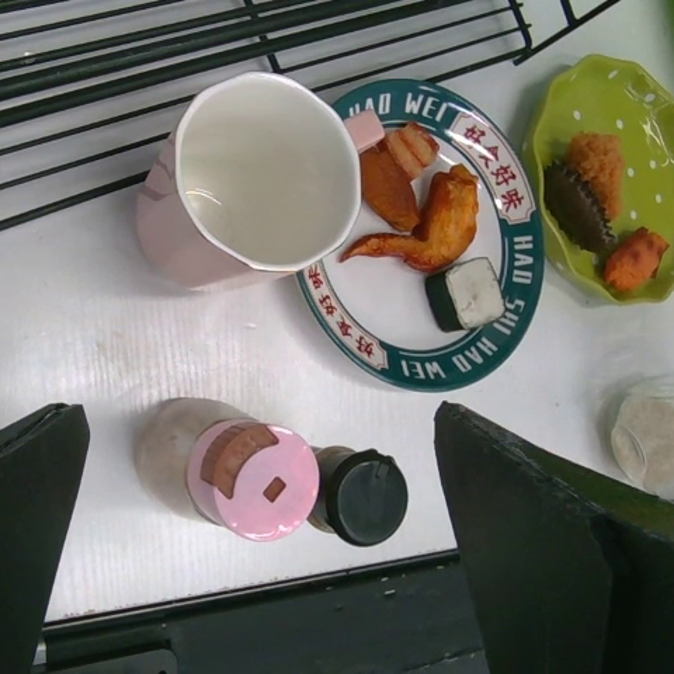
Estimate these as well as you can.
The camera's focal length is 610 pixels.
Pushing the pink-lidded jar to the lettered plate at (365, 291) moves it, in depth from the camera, farther
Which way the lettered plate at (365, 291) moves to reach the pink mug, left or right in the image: left.
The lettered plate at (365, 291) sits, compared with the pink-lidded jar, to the right in the photo.
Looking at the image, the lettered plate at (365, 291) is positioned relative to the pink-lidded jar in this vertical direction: up.
